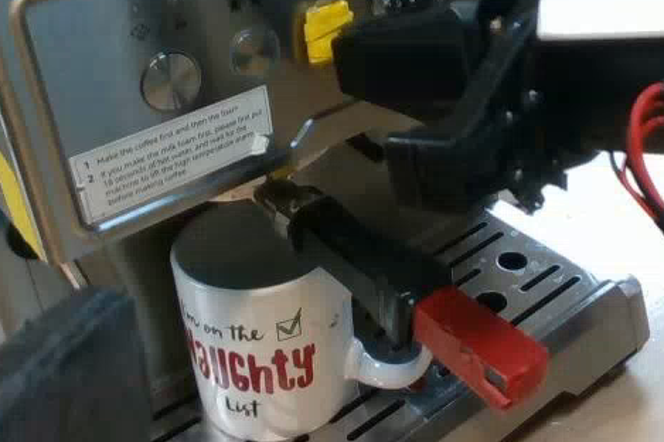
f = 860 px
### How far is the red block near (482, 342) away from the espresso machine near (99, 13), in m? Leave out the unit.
0.155

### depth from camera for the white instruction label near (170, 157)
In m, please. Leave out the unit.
0.283

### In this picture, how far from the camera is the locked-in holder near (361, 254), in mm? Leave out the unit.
316

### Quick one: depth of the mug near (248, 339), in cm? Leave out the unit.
38.9

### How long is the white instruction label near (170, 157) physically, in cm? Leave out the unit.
7.0

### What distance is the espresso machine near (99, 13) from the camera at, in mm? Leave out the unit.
248

